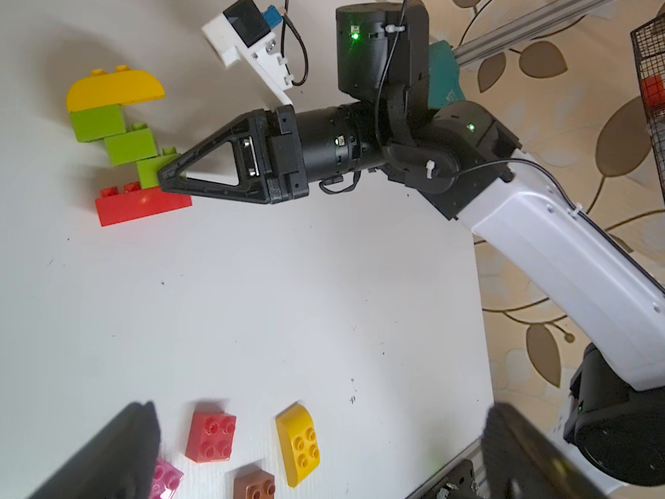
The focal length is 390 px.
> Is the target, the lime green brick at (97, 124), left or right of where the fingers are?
left
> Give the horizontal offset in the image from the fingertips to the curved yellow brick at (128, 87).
left by 14.6 centimetres
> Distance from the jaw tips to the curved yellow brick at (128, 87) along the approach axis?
23.7 centimetres
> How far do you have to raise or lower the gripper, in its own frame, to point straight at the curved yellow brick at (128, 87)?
up by 2.9 centimetres
